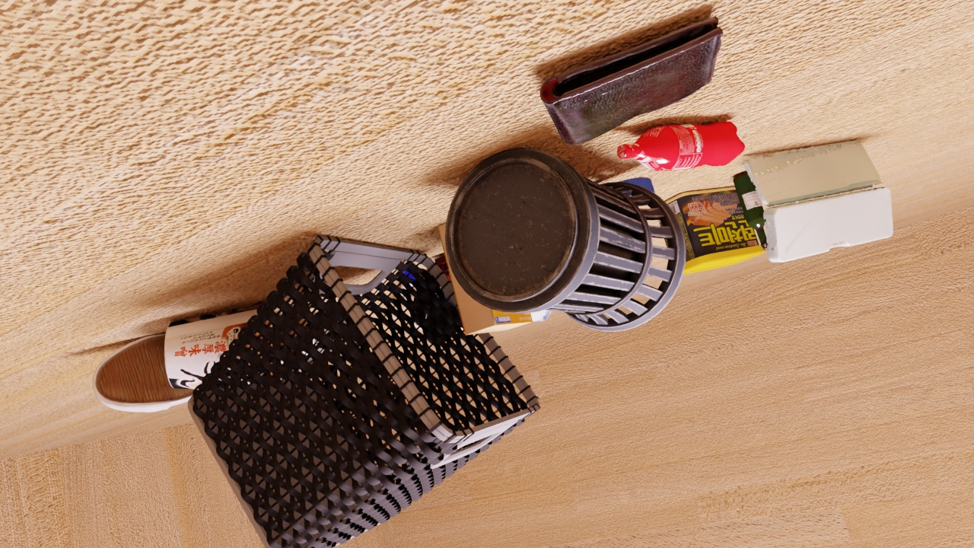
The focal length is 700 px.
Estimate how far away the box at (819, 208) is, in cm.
85.3
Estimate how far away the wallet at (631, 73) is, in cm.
49.1
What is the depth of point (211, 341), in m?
0.851
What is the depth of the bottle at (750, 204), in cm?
91.5
